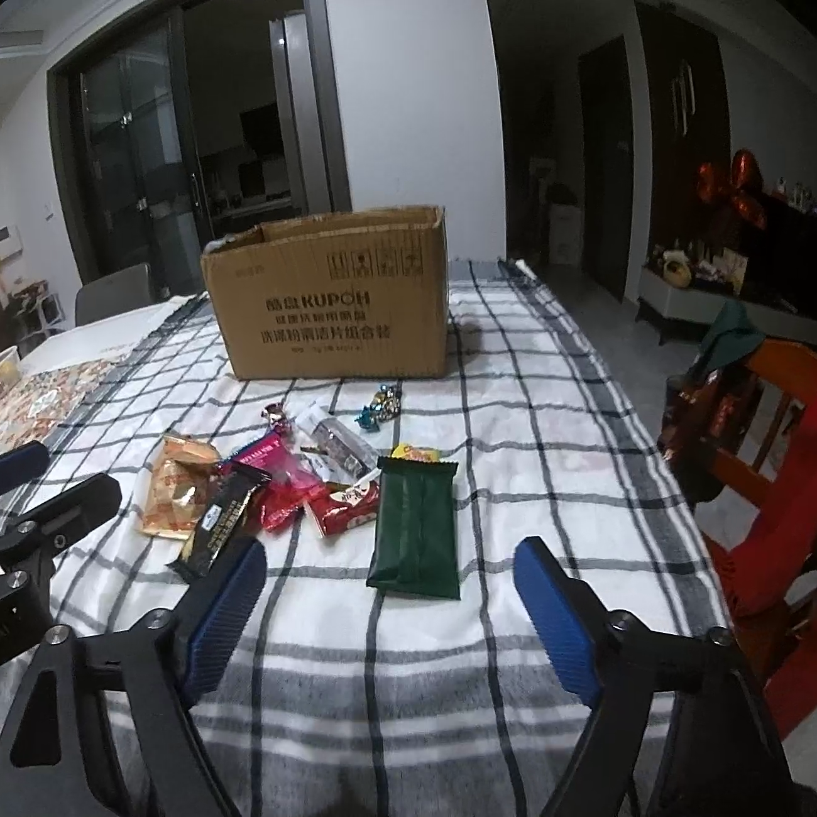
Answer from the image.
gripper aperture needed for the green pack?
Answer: 4.8 centimeters
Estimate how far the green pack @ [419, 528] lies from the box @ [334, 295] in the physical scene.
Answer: 21.9 centimeters
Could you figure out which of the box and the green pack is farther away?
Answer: the box
